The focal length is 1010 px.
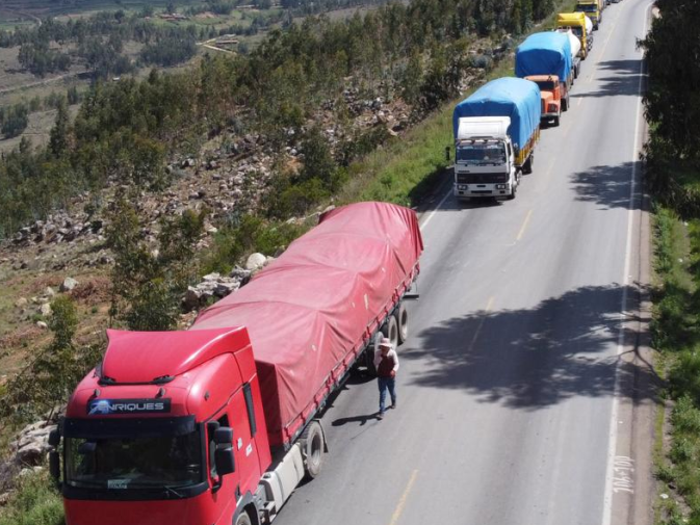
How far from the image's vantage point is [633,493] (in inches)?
683

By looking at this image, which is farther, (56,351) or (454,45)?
(454,45)

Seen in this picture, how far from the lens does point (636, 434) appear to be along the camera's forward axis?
19.6 meters

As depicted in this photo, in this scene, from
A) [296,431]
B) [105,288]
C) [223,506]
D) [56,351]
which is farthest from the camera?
[105,288]

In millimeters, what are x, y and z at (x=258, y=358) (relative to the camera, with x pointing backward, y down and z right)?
(-16258, 1548, -1476)

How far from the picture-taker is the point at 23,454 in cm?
2300

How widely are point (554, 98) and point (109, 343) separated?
3580 cm

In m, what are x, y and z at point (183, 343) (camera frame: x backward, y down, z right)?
(-14.75, 1.19, -2.43)

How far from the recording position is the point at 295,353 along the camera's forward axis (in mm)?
16946

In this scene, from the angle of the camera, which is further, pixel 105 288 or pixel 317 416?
pixel 105 288

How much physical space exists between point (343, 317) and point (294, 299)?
3.54 feet

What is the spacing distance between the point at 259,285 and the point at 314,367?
2999mm

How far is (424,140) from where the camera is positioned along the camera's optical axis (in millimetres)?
44232

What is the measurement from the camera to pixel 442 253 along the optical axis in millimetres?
31330

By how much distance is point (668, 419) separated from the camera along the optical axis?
66.0ft

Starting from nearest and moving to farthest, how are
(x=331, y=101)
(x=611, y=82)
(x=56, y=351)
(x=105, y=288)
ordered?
(x=56, y=351), (x=105, y=288), (x=611, y=82), (x=331, y=101)

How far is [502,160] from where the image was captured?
35.1 metres

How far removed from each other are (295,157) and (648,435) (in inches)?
1694

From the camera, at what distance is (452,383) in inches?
874

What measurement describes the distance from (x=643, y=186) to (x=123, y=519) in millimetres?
28328

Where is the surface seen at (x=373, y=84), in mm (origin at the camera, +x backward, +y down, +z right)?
(-78240, -13737, 1866)

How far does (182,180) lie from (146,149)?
3.65 m

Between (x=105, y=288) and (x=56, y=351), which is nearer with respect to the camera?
(x=56, y=351)
